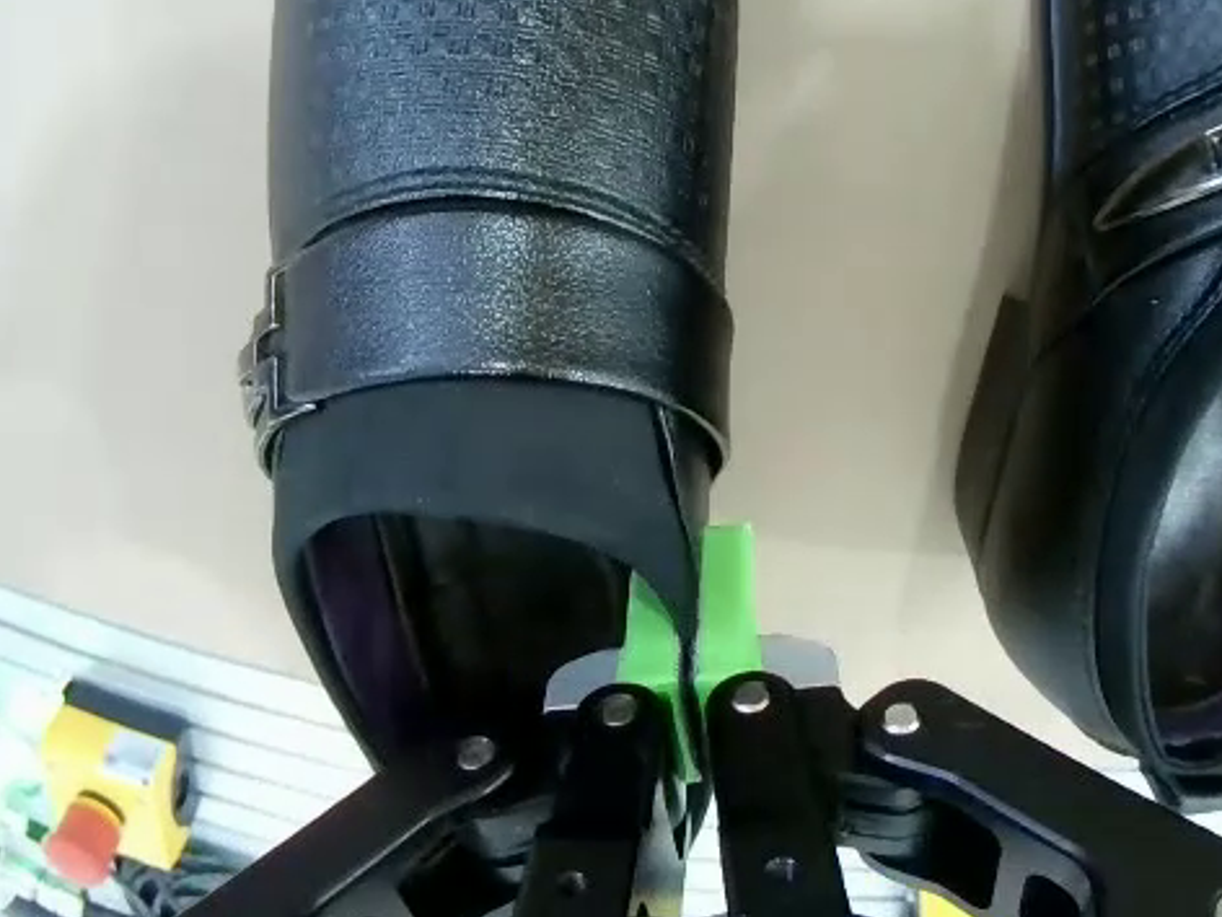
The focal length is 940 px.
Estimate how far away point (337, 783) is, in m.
0.45
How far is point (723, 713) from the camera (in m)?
0.10
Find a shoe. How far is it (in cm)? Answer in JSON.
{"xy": [485, 361], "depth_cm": 12.0}
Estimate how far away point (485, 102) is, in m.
0.13
